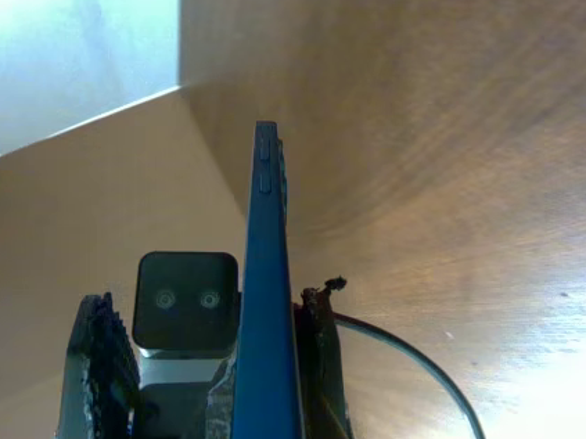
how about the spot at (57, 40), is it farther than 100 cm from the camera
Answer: No.
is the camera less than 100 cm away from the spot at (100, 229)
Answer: Yes.
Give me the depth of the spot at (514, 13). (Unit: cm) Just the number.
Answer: 22.2
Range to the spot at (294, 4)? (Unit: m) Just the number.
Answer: 0.393
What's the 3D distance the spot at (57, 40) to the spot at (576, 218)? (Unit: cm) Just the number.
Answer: 65.4
